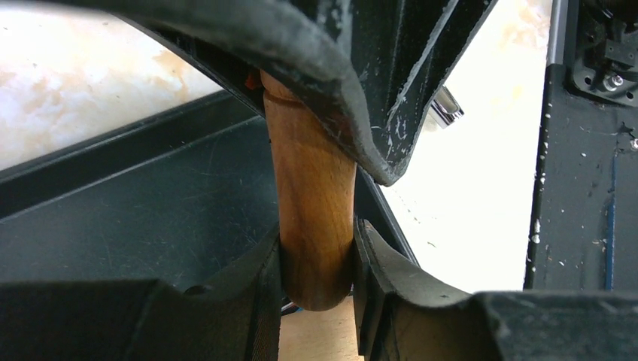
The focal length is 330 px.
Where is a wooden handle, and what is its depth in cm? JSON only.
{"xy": [315, 169], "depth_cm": 9.5}
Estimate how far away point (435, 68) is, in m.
0.088
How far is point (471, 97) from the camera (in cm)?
25.3
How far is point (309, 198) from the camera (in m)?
0.100
